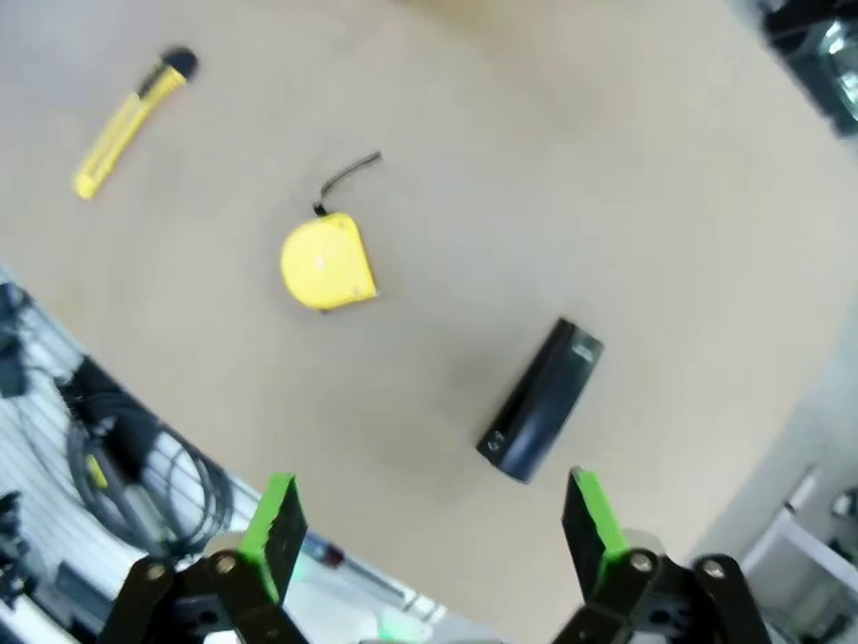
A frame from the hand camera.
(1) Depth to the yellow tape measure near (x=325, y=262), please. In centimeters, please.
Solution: about 31.9 cm
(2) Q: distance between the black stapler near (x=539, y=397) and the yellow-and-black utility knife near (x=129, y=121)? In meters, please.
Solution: about 0.378 m
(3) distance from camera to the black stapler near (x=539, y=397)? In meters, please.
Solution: about 0.322 m
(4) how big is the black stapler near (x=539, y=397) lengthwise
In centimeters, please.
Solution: about 11.1 cm
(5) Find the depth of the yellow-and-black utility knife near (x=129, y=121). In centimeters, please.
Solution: about 30.7 cm
